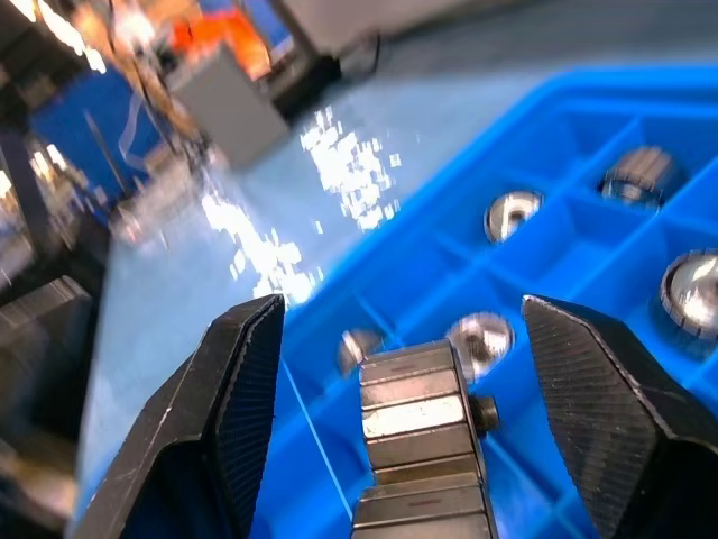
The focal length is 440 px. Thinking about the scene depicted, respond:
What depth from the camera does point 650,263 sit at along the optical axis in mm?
174

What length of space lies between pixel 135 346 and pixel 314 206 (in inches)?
9.61

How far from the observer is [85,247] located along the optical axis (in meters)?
0.895

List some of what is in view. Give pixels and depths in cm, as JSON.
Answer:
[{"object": "ribbed roller", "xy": [422, 432], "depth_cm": 11.5}]

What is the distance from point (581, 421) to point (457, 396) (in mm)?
40

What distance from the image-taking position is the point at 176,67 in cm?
95.0

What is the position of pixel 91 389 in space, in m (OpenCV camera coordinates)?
(-0.271, 0.120, 0.452)

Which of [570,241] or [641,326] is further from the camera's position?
[570,241]

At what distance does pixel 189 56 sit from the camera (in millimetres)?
957

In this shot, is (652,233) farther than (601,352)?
Yes

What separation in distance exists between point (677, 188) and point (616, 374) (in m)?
0.171

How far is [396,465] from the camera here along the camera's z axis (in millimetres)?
115

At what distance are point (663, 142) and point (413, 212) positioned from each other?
12.4 cm

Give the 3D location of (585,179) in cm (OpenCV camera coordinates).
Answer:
(11.3, -4.6, 21.5)

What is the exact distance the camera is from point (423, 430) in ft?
0.377

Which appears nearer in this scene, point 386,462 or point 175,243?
point 386,462

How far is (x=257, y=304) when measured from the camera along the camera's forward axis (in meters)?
0.094

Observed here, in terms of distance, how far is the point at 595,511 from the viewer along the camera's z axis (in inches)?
2.93
